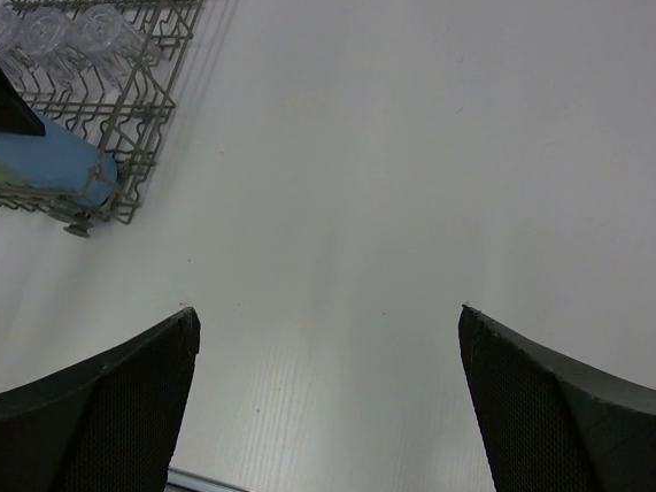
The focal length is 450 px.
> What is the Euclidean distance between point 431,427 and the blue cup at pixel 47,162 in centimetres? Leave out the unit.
46.5
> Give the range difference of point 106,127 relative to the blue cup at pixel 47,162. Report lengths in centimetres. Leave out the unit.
12.2
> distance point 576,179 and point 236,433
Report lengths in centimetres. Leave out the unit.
41.0
